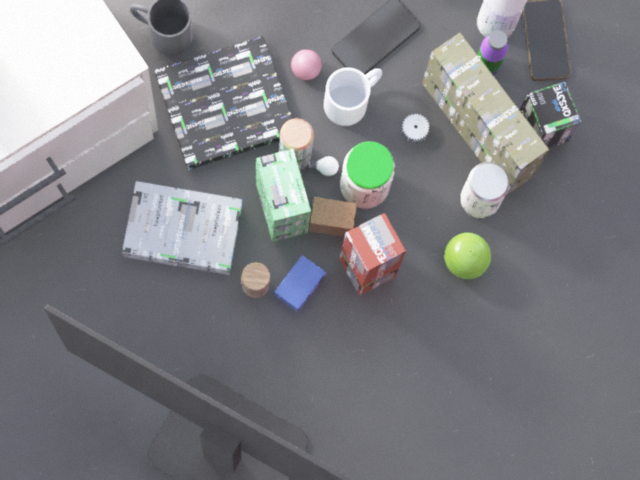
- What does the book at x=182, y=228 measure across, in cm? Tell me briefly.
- Maybe 17 cm.
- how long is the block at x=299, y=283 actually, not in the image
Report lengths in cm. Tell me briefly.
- around 8 cm
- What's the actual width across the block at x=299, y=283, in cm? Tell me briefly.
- Around 5 cm across.
